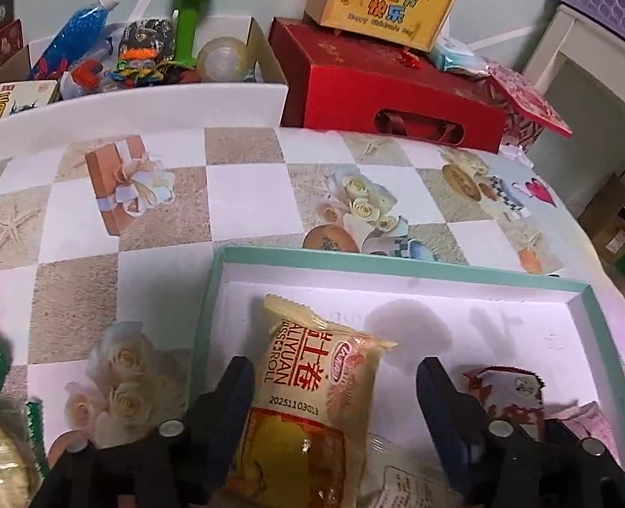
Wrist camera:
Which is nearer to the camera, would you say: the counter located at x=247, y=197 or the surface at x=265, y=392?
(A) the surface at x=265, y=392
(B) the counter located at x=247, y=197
A
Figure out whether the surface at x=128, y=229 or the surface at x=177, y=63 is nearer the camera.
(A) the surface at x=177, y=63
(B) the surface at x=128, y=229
B
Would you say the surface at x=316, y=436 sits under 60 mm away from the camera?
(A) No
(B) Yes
A
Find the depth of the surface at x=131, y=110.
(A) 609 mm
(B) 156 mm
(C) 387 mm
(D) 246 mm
D
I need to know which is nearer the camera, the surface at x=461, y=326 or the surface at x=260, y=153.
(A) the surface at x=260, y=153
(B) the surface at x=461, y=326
B
